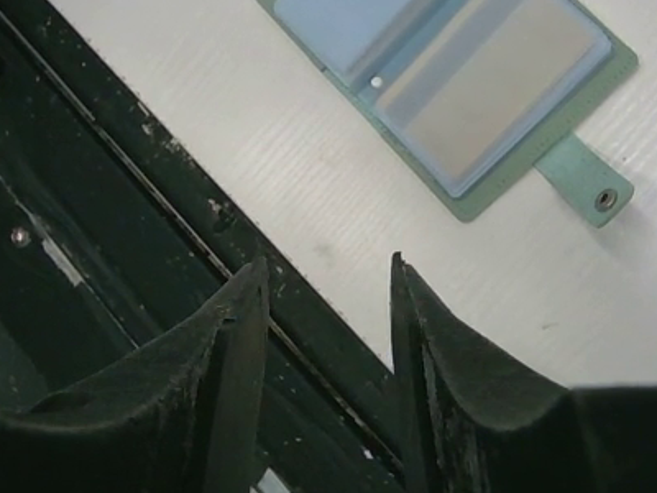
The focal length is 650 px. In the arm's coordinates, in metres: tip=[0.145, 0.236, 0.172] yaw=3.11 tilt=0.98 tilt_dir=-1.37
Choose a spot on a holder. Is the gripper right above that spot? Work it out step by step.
Holder: at (447, 32)
Where the gripper would land: (455, 257)
Error right in the image ≈ 0.002 m
Error up in the image ≈ 0.102 m
Image right, in the arm's axes = (cos(yaw), sin(yaw)) = (cos(3.11), sin(3.11)) = (-1.000, 0.032)
Image up, in the arm's axes = (-sin(yaw), cos(yaw)) = (-0.032, -1.000)
Move = error right × image right + error up × image up = 0.002 × (-1.000, 0.032) + 0.102 × (-0.032, -1.000) = (-0.005, -0.102) m
Target = tip + move = (0.145, 0.236) + (-0.005, -0.102) = (0.140, 0.134) m
Distance to move = √((-0.005)² + (-0.102)²) = 0.102 m
Lined up (within 0.02 m)? 0.102 ≥ 0.02, so no
